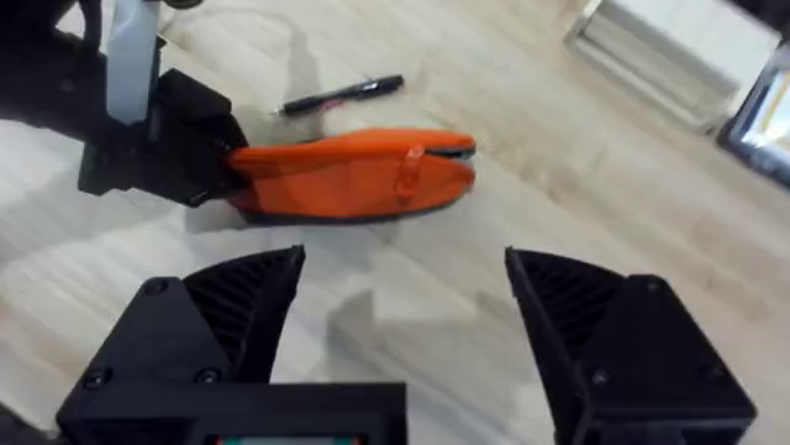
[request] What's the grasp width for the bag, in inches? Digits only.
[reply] 3.1
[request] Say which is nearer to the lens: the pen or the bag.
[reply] bag
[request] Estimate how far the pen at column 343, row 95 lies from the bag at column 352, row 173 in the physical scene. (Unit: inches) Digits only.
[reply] 5.1
